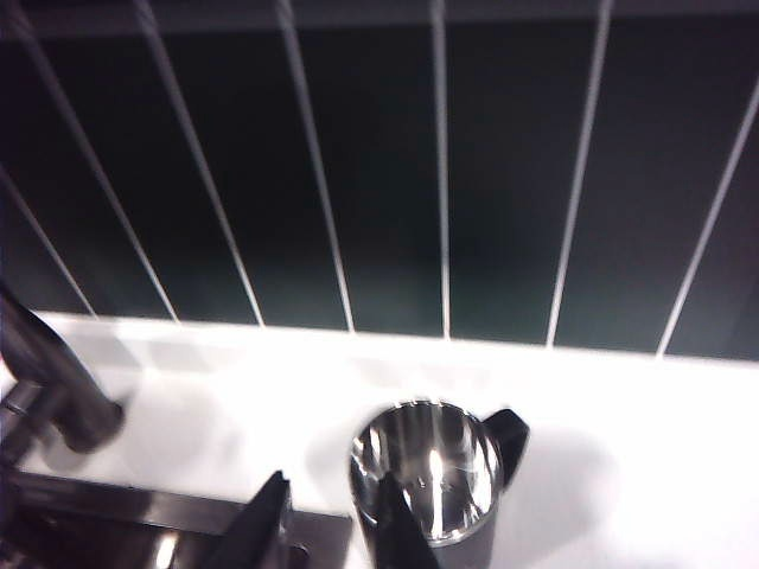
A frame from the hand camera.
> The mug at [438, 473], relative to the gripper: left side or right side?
I'd say right.
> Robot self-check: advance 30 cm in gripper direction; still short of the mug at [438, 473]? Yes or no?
No.
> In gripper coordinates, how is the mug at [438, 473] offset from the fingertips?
Go 3.6 cm to the right, 18.1 cm down and 15.1 cm forward.
